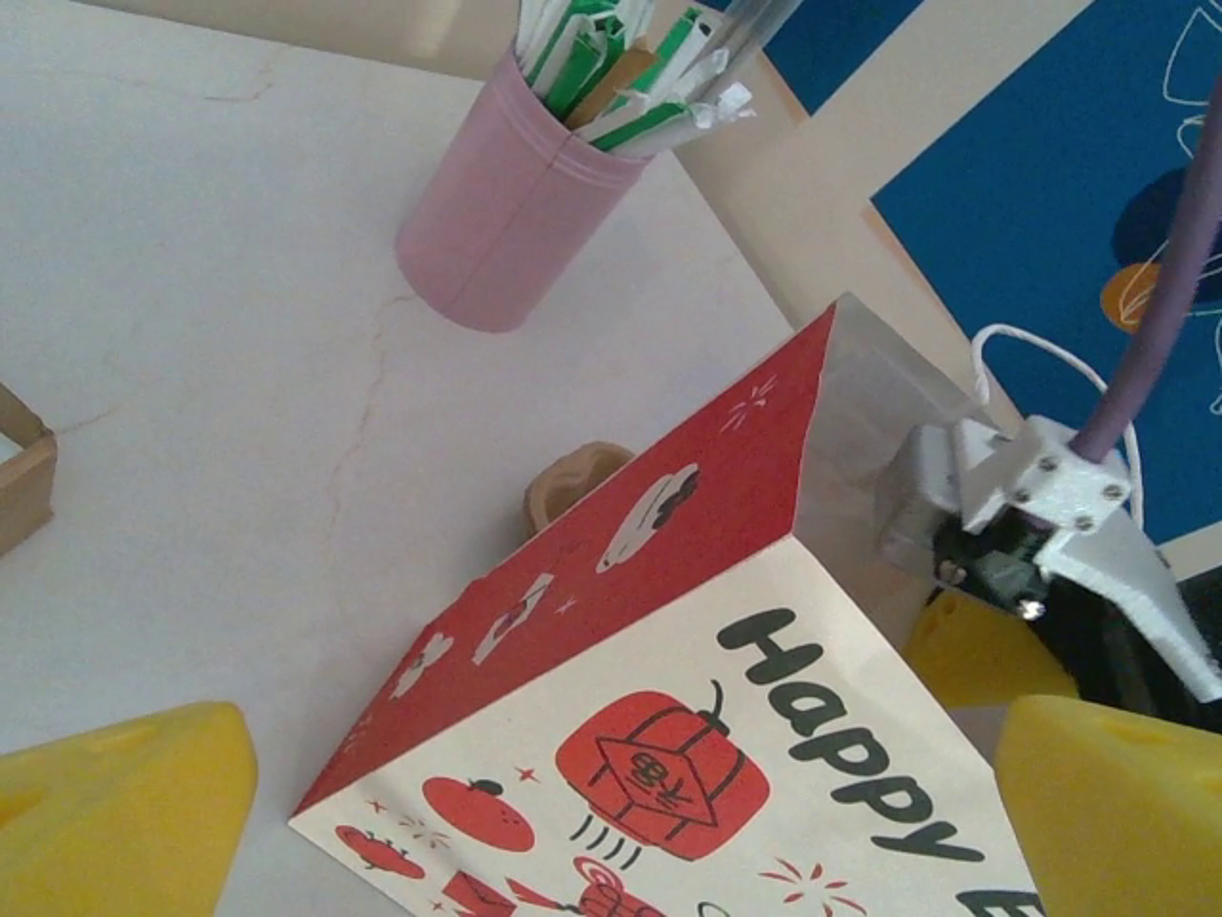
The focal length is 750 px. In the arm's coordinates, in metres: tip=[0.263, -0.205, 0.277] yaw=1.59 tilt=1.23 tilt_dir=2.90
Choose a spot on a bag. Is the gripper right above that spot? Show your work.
Bag: at (652, 721)
Going straight down, the gripper lands: below the image
Gap right in the image: about 0.049 m
Gap up in the image: about 0.029 m
Image right, in the arm's axes = (cos(yaw), sin(yaw)) = (cos(1.59), sin(1.59)) = (-0.019, 1.000)
Image up, in the arm's axes = (-sin(yaw), cos(yaw)) = (-1.000, -0.019)
Move = gap right * image right + gap up * image up = 0.049 * (-0.019, 1.000) + 0.029 * (-1.000, -0.019) = (-0.030, 0.048) m
Goal = tip + move = (0.263, -0.205) + (-0.030, 0.048) = (0.233, -0.157) m
Length of the move = sqrt((-0.030)^2 + 0.048^2) = 0.057 m
Lined up (within 0.02 m)? 0.057 >= 0.02, so no
